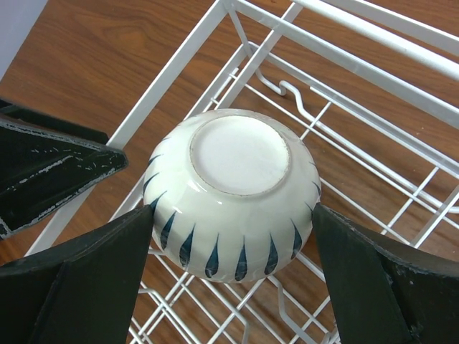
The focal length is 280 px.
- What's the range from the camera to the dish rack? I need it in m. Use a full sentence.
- The distance from the camera to the dish rack comes out to 0.15 m.
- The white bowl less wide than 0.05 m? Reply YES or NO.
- NO
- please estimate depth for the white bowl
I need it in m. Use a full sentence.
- The white bowl is at a depth of 0.14 m.
